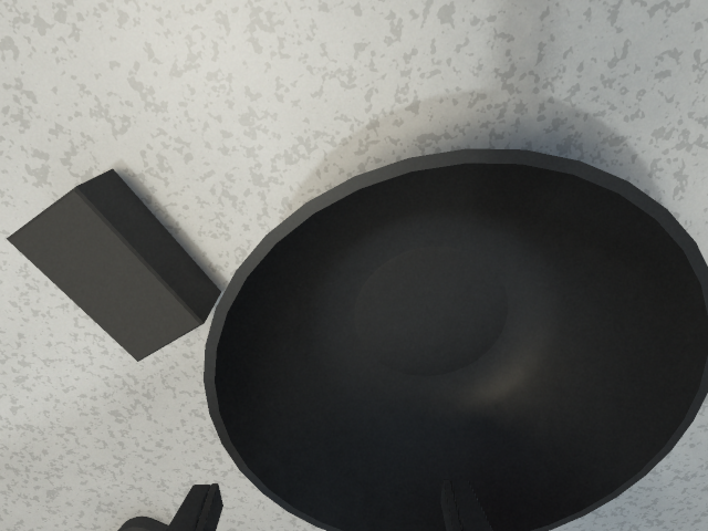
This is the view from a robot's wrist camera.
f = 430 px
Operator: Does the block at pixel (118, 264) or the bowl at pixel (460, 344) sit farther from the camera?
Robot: The bowl.
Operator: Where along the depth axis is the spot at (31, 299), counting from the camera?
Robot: 160 mm.
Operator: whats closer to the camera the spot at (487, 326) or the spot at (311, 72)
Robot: The spot at (311, 72).
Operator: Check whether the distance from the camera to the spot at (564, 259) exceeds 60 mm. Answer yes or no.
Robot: Yes.
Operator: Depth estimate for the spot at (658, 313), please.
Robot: 122 mm.
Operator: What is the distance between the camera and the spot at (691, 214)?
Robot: 145 mm.
